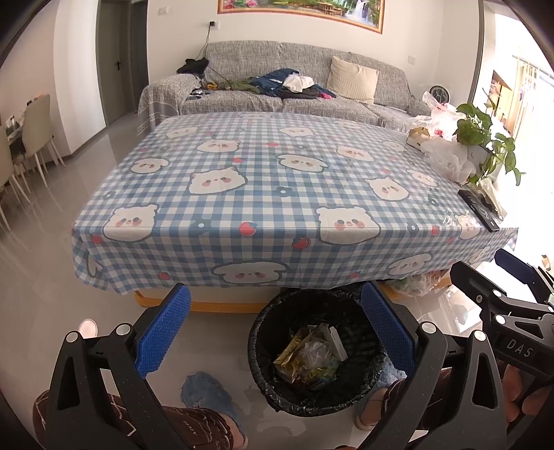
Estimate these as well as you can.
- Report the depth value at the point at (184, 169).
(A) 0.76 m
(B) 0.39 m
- B
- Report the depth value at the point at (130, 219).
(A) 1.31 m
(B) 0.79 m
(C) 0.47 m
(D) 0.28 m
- D
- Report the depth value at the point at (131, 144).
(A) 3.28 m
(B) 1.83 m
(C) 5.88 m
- B
